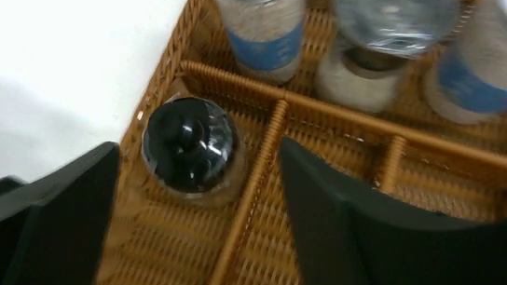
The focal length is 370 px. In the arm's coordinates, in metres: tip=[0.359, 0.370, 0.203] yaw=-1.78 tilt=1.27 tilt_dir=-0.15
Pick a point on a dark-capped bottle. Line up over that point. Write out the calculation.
Dark-capped bottle: pixel (190, 143)
Spot straight below the gripper: (227, 182)
Offset right in the image ≈ -0.016 m
Offset up in the image ≈ 0.016 m
Image right, in the arm's axes = (cos(yaw), sin(yaw)) = (cos(-1.78), sin(-1.78)) = (-0.208, -0.978)
Image up, in the arm's axes = (-sin(yaw), cos(yaw)) = (0.978, -0.208)
Move = offset right × image right + offset up × image up = -0.016 × (-0.208, -0.978) + 0.016 × (0.978, -0.208) = (0.019, 0.012) m
New position = tip + move = (0.359, 0.370) + (0.019, 0.012) = (0.378, 0.382) m
Length of the move = √(0.019² + 0.012²) = 0.022 m
Already lined up (within 0.02 m)? 0.022 ≥ 0.02, so no
